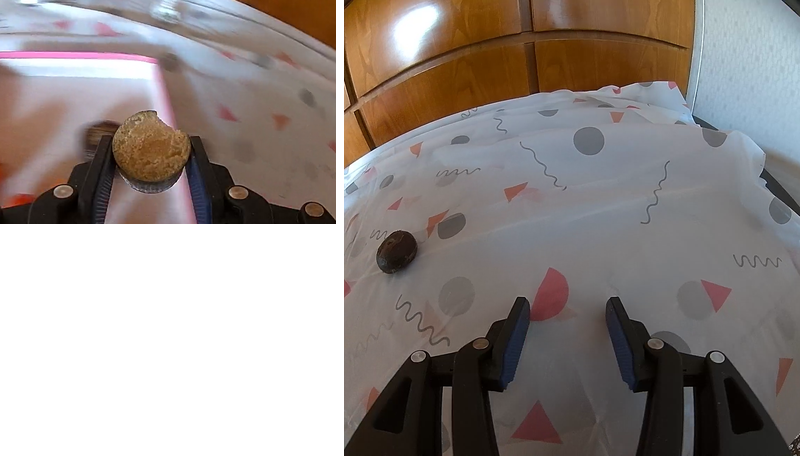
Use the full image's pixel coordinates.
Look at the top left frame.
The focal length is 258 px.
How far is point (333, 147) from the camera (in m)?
0.286
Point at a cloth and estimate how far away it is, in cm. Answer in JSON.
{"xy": [298, 102], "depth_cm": 32.7}
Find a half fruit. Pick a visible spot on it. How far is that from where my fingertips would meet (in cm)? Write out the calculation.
Where the fingertips would meet: at (148, 142), depth ≈ 13.1 cm
Half fruit: at (151, 152), depth ≈ 10.4 cm
Forward = object depth - fingertip depth = 10.4 - 13.1 = -2.7 cm
Right of the fingertips ≈ 0.1 cm
Down from the fingertips ≈ -0.2 cm
Total distance = sqrt(forward^2 + right^2 + down^2) = sqrt((-2.7)^2 + 0.1^2 + (-0.2)^2) = 2.7 cm
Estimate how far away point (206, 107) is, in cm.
27.9
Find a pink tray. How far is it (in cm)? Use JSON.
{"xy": [76, 57], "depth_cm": 25.7}
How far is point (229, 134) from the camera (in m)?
0.262
